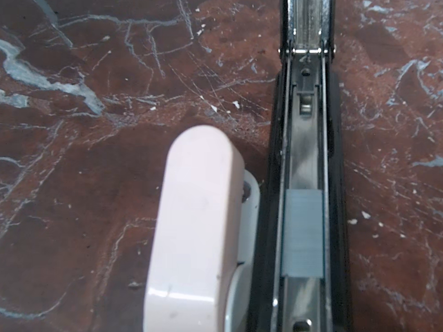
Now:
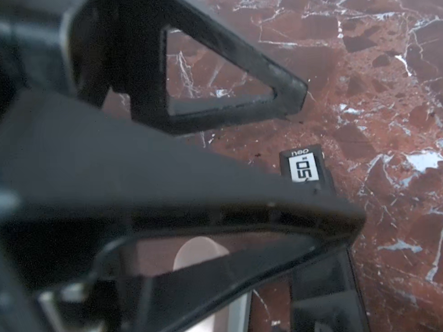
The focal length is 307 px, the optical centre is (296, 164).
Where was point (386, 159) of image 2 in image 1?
[421, 66]
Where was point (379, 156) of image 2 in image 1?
[412, 62]
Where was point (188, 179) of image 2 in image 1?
moved
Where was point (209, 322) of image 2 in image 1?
[219, 235]
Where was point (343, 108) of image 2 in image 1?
[367, 4]
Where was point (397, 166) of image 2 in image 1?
[434, 75]
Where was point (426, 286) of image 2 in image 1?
out of view
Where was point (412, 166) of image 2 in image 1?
out of view
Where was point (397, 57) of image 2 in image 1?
out of view
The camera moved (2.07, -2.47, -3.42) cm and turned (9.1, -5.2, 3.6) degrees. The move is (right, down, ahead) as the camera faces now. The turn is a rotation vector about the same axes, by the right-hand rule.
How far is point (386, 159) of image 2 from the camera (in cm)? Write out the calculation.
In image 1: (421, 66)
Lens distortion: small, but non-square pixels can throw off triangulation
Depth by eye ≈ 19.6 cm
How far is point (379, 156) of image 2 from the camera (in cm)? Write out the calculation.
In image 1: (412, 62)
Lens distortion: small, but non-square pixels can throw off triangulation
Depth by eye ≈ 19.9 cm
